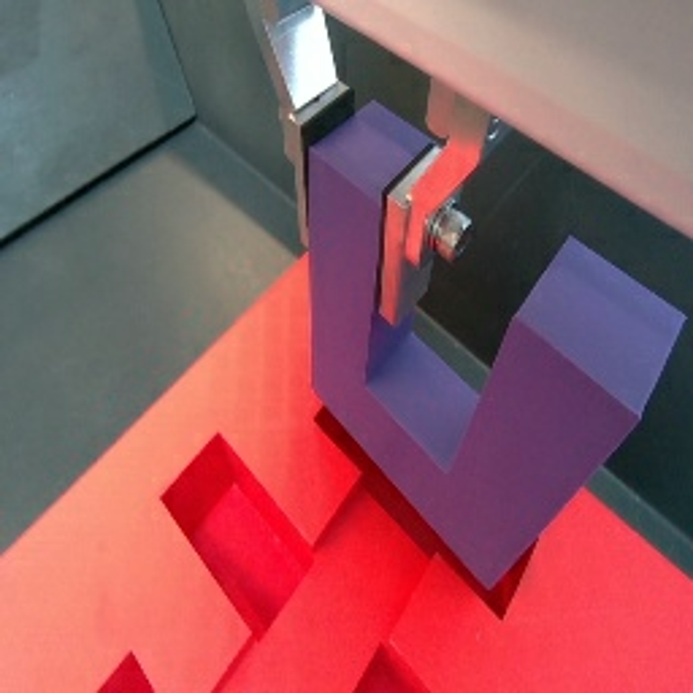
- I want to know how far pixel (50, 190) is from the camera. In cm, please. Leave out the unit.
= 34.4
- I want to know how far pixel (307, 112) is from the camera. In cm, please. Leave out the unit.
= 12.7
- I want to know how far pixel (226, 588) is from the camera. In cm, please. Leave out the unit.
= 21.3
- I want to know how far pixel (450, 342) is from the camera. In cm, please. Leave out the unit.
= 29.5
- I want to know how far pixel (220, 399) is from the camera. In cm, please. Leave out the unit.
= 21.1
